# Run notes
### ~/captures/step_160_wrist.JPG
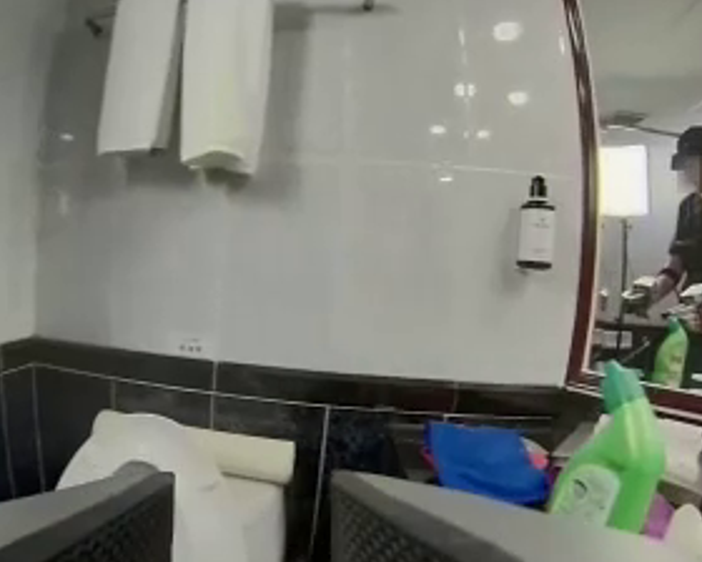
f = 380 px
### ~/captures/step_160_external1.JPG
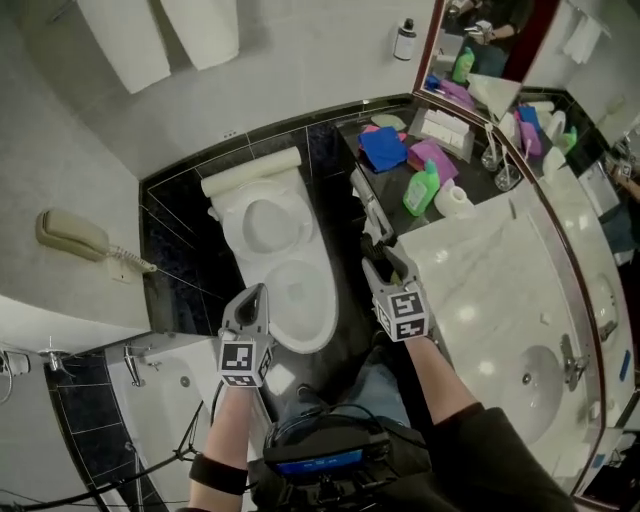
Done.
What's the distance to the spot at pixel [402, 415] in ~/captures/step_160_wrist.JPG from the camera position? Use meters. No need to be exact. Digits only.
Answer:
0.72
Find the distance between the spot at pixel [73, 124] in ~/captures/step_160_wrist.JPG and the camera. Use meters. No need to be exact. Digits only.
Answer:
0.66
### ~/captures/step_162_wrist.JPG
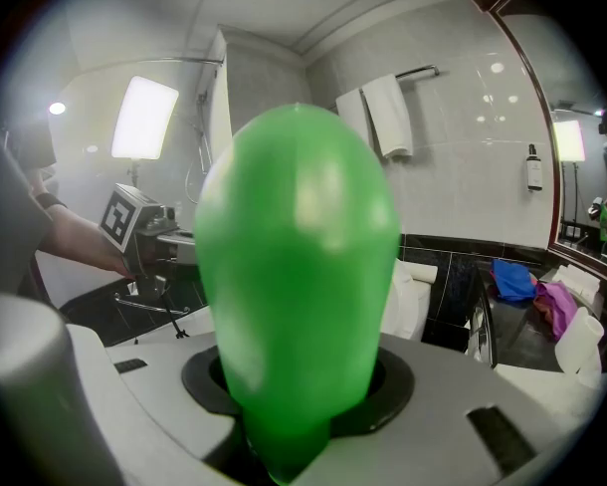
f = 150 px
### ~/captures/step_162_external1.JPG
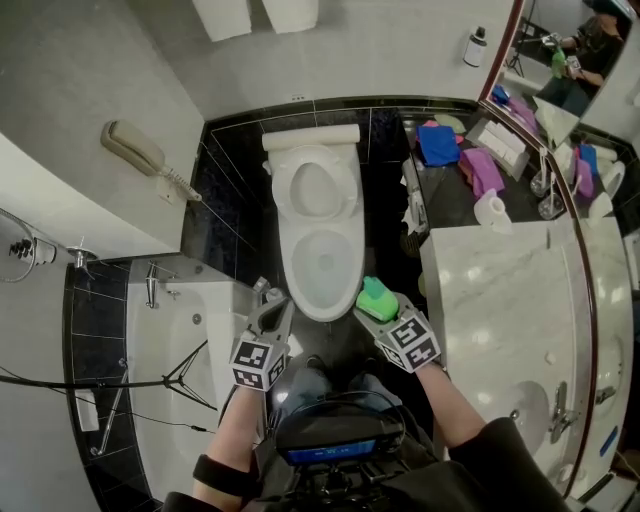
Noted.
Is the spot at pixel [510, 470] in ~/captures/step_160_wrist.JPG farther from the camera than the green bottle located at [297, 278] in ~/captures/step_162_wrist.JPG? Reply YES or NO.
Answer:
YES.
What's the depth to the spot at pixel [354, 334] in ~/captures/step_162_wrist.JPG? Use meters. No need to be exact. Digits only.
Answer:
0.05
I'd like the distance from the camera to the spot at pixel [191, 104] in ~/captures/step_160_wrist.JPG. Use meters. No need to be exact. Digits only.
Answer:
0.59
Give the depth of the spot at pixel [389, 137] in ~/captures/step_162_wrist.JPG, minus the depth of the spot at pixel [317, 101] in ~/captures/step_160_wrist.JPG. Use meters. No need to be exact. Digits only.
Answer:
-0.19
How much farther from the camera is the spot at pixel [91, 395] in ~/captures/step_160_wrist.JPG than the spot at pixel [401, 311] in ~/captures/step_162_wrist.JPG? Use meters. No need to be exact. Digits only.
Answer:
0.16
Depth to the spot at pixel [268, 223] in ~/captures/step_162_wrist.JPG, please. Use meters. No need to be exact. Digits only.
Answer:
0.04
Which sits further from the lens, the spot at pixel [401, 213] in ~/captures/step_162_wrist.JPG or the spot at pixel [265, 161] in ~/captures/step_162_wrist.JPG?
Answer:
spot at pixel [401, 213] in ~/captures/step_162_wrist.JPG
